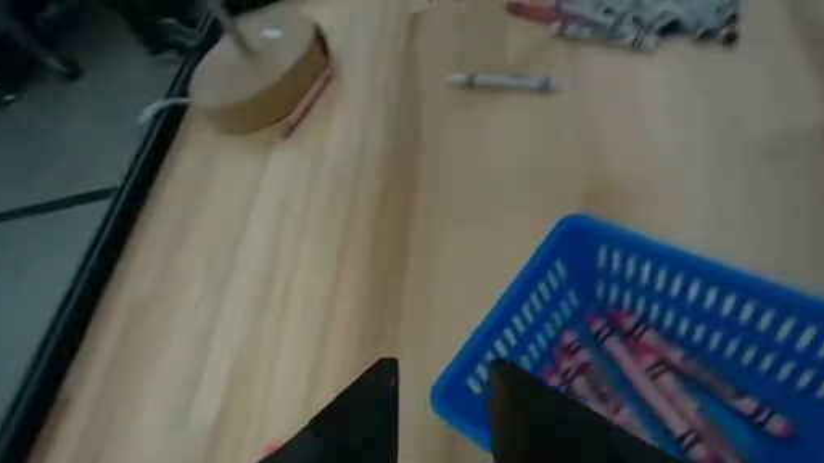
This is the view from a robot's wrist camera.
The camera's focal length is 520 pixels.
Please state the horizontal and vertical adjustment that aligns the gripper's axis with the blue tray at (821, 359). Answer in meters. You'd move 0.149 meters right and 0.035 meters down.
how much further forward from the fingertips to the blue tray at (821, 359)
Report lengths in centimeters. Close to 8.1 centimeters.
